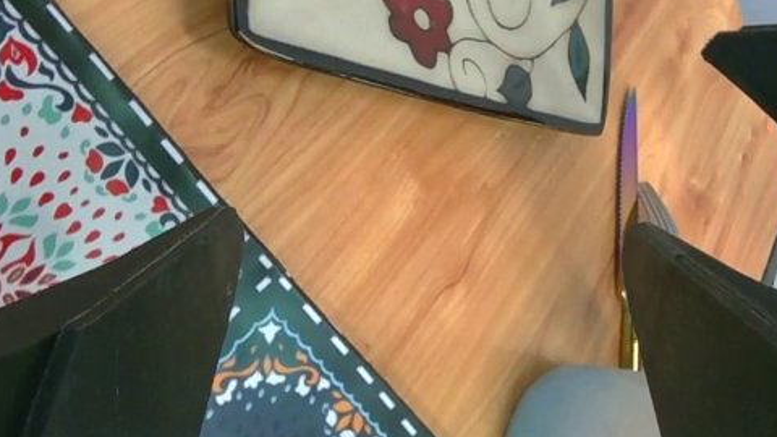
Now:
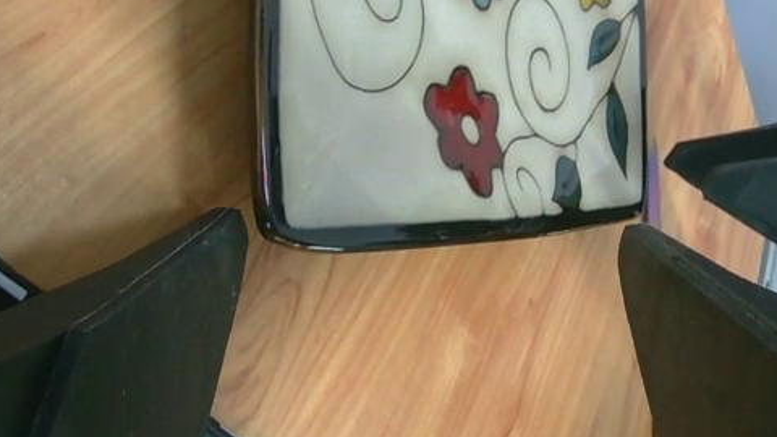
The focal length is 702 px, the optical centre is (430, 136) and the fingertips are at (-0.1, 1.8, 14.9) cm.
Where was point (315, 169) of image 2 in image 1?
[278, 3]
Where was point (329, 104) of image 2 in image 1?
out of view
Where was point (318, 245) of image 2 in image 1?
[276, 51]
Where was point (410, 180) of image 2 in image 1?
[359, 35]
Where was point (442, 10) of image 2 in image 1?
out of view
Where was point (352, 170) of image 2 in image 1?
[309, 14]
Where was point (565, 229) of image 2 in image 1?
[513, 119]
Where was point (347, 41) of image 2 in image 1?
out of view
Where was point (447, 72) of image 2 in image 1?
out of view
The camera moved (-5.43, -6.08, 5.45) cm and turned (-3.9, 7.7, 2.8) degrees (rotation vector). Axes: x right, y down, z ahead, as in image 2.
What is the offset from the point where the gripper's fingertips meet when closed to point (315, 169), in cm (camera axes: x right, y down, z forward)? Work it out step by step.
In image 1: (278, 3)
Lens distortion: small
Without the rotation = (278, 3) rotated by (3.9, -7.7, -2.8) degrees = (164, -43)
Shift in y = -43 − 169 = -212 px
Pixels from centre = -43 − 136 = -179 px
Depth = (focal length × move down − pixels from centre × move ahead) ÷ shift = (702 × (-6.08) − (-179) × 5.45) ÷ (-212) = (-4268.16 − (-975.55)) ÷ (-212) = -3292.61 ÷ (-212) = 15.5 cm
Right of the camera = (x − centre x) × depth ÷ focal length = (315 − 430) × 15.5 ÷ 702 = -2.5 cm
Down from the camera = (y − centre y) × depth ÷ focal length = (169 − 136) × 15.5 ÷ 702 = 0.7 cm
From the fingertips = (right, down, depth) − fingertips = (-2.5, 0.7, 15.5) − (-0.1, 1.8, 14.9) = (-2.4, -1.1, 0.6) cm
Is that point where the fingertips would close? maybe
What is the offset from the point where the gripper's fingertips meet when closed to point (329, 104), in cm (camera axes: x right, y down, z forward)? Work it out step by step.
In image 1: out of view, so can't triangulate
Depth by eye ≈ 16.4 cm
Right of the camera = (x − centre x) × depth ÷ focal length = (329 − 430) × 16.4 ÷ 702 = -2.4 cm
Down from the camera = (y − centre y) × depth ÷ focal length = (104 − 136) × 16.4 ÷ 702 = -0.7 cm
From the fingertips = (right, down, depth) − fingertips = (-2.4, -0.7, 16.4) − (-0.1, 1.8, 14.9) = (-2.3, -2.5, 1.5) cm
Is that point where the fingertips would close? no
